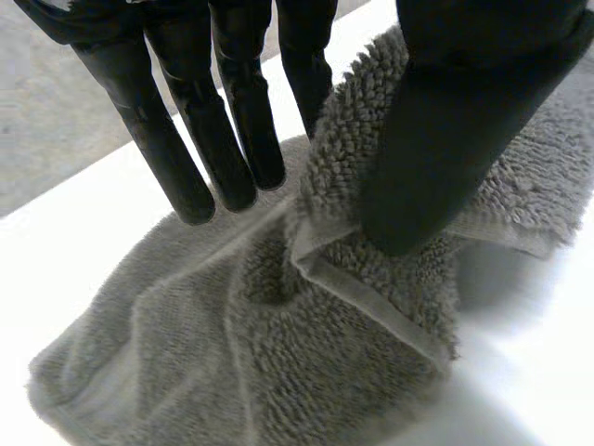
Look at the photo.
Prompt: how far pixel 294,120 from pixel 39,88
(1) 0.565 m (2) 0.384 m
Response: 2

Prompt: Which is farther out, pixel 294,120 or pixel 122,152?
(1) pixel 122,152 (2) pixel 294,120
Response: 1

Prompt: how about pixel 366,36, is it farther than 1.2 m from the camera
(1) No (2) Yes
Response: 1

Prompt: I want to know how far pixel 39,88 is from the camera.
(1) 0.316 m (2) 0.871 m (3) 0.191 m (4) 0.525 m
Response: 4

